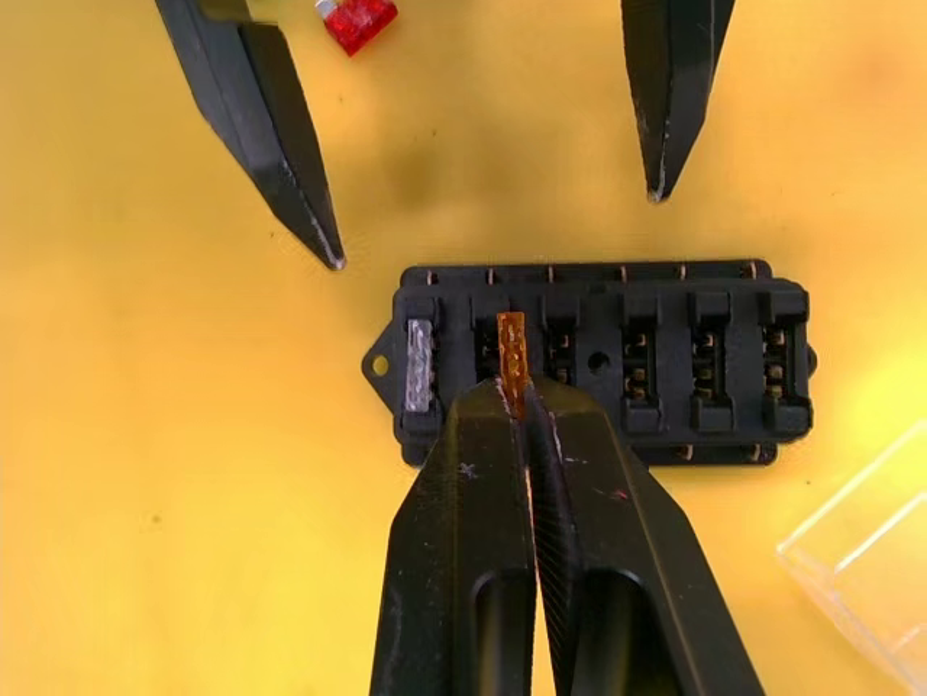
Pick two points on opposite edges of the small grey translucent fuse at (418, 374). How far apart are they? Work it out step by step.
Physical span ≈ 2.1 cm
Endpoints: (417, 412), (421, 319)
Span in the image = √((421 − 417)² + (412 − 319)²) = 93 px
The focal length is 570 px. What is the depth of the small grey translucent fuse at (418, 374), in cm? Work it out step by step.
Distance = focal length × physical span ÷ span in the image = 570 × 2.1 ÷ 93 = 12.9 cm
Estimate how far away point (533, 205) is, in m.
0.152
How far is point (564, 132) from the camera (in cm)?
15.2
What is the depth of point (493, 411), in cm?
7.9
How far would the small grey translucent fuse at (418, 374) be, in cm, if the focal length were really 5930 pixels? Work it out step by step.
Distance = focal length × physical span ÷ span in the image = 5930 × 2.1 ÷ 93 = 133.9 cm
